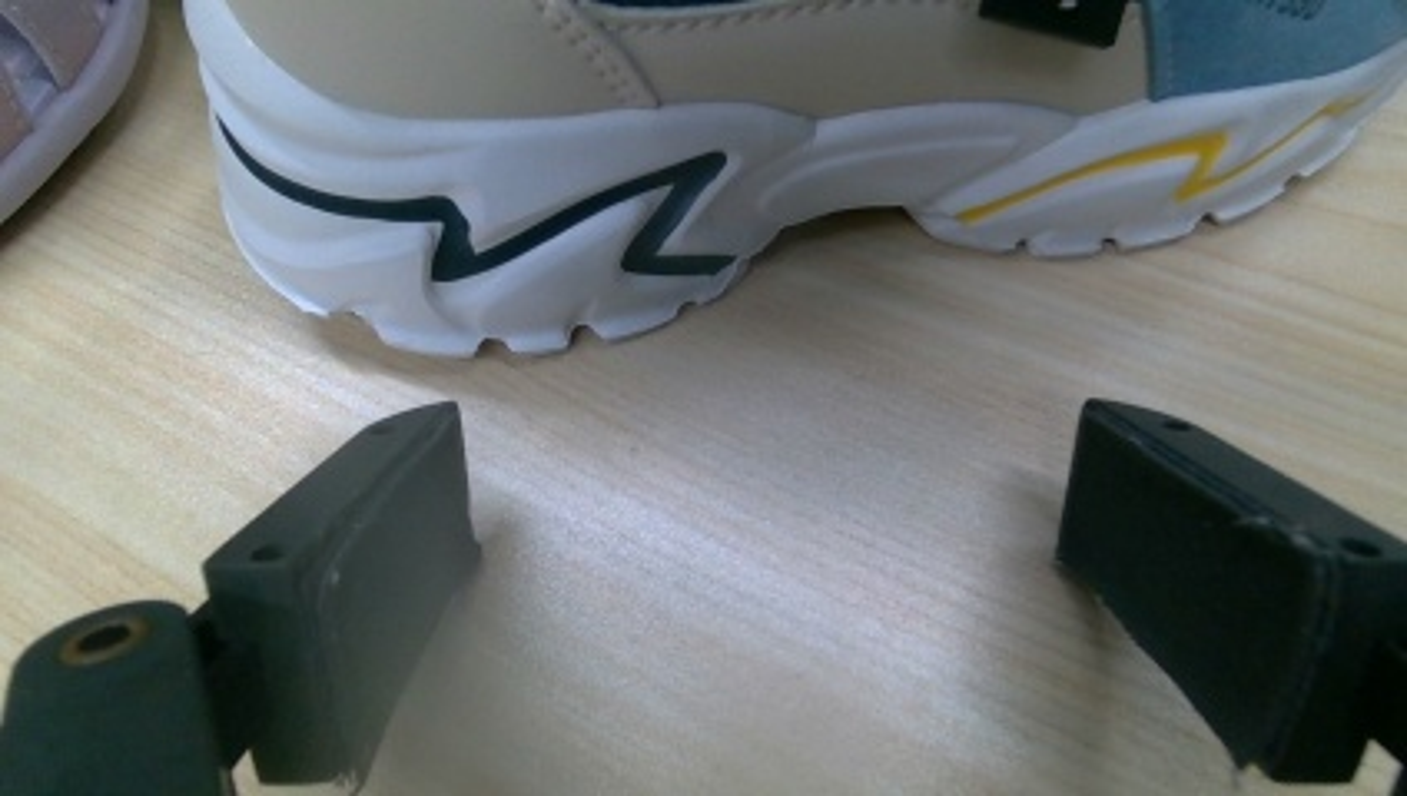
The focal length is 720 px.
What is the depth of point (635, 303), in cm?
11.3
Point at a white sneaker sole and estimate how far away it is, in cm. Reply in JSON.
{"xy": [472, 230], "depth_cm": 9.6}
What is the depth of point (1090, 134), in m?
0.11
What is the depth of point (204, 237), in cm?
12.8
